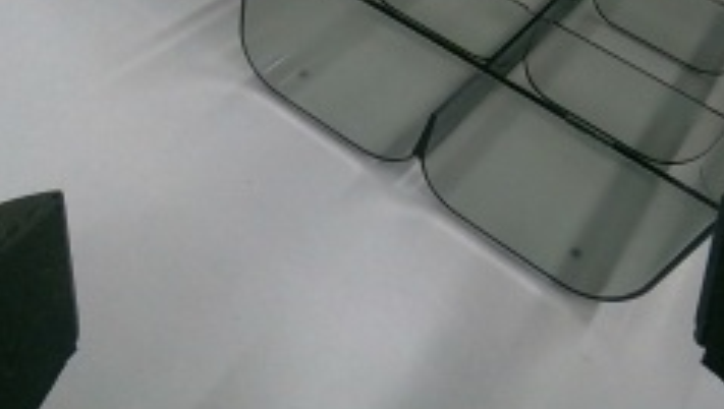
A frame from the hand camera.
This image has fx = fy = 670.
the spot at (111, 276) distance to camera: 5.7in
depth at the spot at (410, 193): 7.0in
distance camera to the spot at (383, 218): 6.7in
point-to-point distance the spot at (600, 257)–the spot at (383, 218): 2.1in
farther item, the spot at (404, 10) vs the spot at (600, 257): The spot at (404, 10)
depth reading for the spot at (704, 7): 10.5in
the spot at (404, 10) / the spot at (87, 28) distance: 4.1in
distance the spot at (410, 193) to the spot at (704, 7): 6.7in
